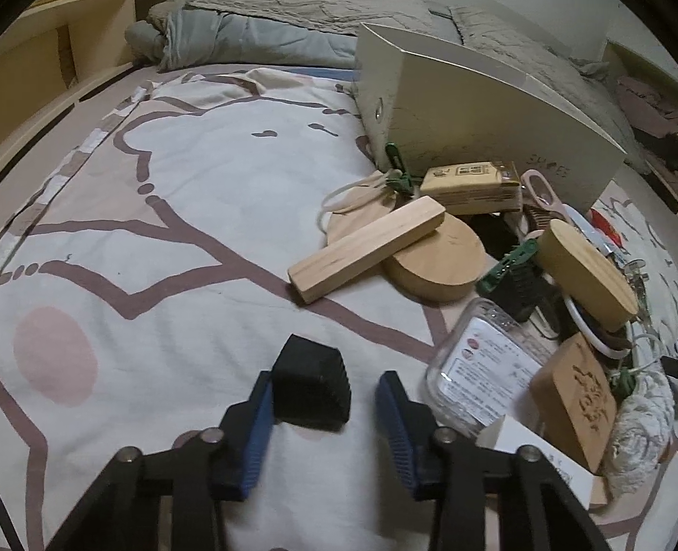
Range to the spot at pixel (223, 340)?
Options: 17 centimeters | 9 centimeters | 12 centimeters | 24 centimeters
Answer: 12 centimeters
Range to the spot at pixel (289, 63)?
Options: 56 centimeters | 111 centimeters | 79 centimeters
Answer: 56 centimeters
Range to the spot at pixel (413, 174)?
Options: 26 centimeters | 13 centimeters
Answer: 26 centimeters
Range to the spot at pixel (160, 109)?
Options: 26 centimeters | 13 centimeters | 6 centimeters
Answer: 26 centimeters
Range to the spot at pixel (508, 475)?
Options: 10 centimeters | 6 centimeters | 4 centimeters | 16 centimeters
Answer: 6 centimeters
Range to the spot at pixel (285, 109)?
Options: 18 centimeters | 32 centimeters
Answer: 32 centimeters
